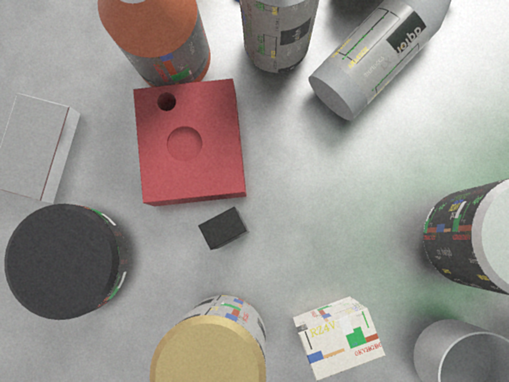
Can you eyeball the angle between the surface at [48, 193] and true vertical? roughly 0 degrees
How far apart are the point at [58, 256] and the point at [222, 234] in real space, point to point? roughly 0.13 metres
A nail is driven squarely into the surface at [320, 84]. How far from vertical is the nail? roughly 89 degrees
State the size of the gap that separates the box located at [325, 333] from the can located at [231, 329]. roughly 0.02 metres
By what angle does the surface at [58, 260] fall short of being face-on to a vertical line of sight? roughly 0 degrees
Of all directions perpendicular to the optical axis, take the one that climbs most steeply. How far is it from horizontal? roughly 5 degrees
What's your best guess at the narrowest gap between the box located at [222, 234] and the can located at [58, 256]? roughly 0.06 metres
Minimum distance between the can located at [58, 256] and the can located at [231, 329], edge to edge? roughly 0.06 metres
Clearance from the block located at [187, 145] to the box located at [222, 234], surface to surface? roughly 0.01 metres
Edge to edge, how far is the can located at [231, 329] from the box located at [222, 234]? roughly 0.04 metres
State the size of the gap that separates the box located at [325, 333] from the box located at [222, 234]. roughly 0.07 metres
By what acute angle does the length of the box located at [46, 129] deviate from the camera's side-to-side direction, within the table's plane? roughly 75 degrees
